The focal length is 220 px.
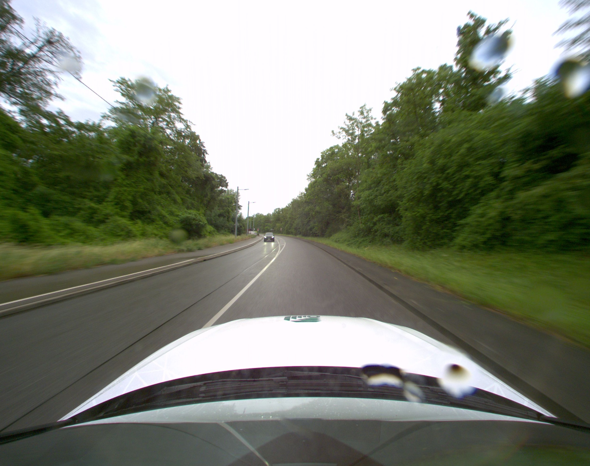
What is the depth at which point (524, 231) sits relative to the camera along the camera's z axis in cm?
759

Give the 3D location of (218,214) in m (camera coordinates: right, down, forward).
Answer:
(-17.61, -3.74, 48.29)

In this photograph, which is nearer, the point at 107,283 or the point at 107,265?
the point at 107,283

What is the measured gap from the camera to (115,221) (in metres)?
16.0

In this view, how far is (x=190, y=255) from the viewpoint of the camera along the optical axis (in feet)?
45.3

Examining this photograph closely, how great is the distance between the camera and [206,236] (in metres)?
24.8

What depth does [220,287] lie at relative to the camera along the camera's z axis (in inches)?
249

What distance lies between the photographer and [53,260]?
7.65 metres

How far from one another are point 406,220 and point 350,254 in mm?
4330

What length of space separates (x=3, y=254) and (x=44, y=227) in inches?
231

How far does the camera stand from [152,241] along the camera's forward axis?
14.5 metres

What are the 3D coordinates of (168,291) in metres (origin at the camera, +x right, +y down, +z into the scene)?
(-3.47, 1.56, 5.85)

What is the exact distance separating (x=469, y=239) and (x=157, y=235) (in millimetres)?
19776

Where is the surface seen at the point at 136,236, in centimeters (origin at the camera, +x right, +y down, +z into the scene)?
(-1099, 35, 1487)

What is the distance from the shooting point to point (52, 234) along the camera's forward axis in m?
12.0

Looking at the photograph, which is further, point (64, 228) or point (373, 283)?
point (64, 228)

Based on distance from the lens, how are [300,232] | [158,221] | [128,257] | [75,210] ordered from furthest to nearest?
[300,232] → [158,221] → [75,210] → [128,257]

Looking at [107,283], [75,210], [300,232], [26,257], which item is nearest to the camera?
[107,283]

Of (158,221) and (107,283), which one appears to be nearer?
(107,283)

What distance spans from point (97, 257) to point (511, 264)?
1534cm

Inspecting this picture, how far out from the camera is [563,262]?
5.95 meters

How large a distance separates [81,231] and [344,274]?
15985 millimetres

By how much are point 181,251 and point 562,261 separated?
17778 mm
